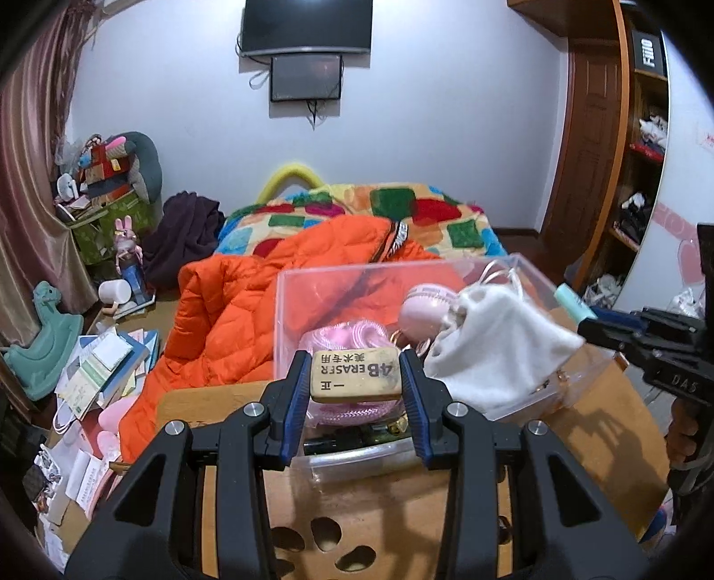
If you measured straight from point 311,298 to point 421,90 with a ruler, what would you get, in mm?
1737
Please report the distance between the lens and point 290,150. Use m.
1.458
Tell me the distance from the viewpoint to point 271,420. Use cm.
7.3
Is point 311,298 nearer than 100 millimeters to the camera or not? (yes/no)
No.
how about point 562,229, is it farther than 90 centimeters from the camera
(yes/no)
Yes.
